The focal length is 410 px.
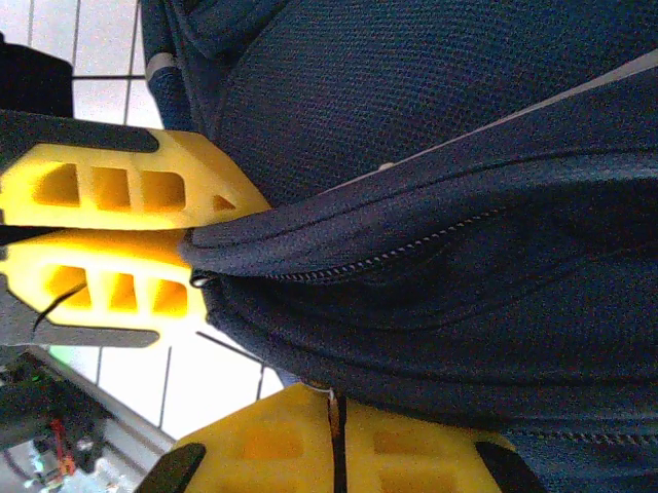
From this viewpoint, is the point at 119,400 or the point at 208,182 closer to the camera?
the point at 208,182

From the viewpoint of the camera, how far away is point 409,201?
0.073 meters

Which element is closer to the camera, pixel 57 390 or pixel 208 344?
pixel 208 344

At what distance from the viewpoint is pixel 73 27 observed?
0.412 metres

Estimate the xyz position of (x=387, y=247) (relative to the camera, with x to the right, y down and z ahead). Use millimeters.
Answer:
(12, -1, 83)

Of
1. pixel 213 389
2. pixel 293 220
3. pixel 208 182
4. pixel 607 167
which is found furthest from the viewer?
pixel 213 389

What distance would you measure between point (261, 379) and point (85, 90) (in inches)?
13.31

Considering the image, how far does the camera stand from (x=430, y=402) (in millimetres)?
69

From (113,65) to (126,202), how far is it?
13.83 inches

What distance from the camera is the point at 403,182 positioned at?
0.074m

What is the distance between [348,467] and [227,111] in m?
0.132

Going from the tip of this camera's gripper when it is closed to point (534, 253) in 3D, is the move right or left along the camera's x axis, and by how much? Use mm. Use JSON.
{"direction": "right", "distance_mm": 40}

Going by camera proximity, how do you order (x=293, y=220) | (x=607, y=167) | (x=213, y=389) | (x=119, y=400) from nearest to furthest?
(x=607, y=167) → (x=293, y=220) → (x=213, y=389) → (x=119, y=400)

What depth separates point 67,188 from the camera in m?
0.102

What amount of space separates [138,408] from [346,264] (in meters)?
0.361

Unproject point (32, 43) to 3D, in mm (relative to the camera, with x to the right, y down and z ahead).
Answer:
(-335, -234, 455)

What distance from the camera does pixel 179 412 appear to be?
1.112ft

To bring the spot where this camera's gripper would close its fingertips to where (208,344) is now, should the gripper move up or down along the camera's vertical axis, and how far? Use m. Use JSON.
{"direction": "down", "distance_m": 0.040}

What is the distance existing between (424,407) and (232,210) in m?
0.070

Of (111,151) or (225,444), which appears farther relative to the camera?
(111,151)

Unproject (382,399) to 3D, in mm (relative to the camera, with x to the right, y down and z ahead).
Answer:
(10, 26, 72)

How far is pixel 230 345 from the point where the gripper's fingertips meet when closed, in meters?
0.230

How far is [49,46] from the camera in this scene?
43.7cm

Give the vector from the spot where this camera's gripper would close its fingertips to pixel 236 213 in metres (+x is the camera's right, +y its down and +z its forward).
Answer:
(-0.027, -0.045, 0.016)

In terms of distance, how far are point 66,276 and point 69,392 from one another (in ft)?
1.291

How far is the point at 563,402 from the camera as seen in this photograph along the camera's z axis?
2.50 inches

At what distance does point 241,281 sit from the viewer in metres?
0.100
